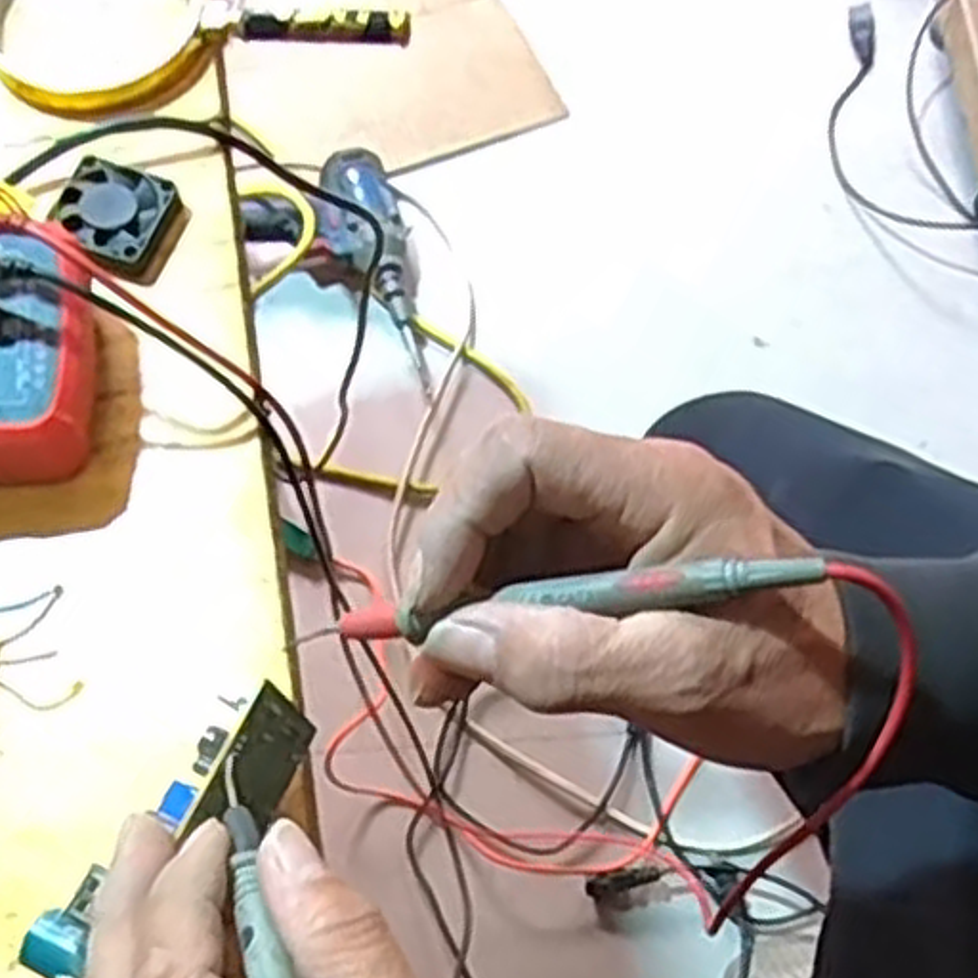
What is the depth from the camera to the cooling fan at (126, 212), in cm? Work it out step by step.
Edges: (63, 186), (174, 245)
True span across the line of sight ≈ 4.8 cm
Span in the image = √((174 - 63)² + (245 - 186)²) = 126 px
Focal length ≈ 1190 px
Distance from the camera = focal length × true span / span in the image = 1190 × 4.8 / 126 = 45.3 cm
